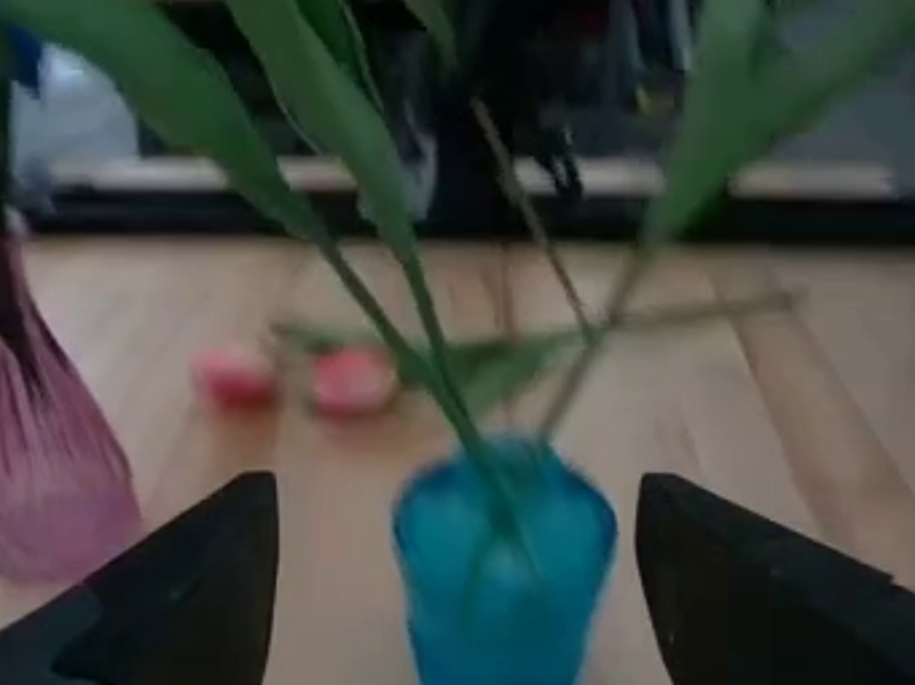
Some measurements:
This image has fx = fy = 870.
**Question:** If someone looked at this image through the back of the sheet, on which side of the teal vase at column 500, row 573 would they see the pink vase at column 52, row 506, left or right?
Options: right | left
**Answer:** right

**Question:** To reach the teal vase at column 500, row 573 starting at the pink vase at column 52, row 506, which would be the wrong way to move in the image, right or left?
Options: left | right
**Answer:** left

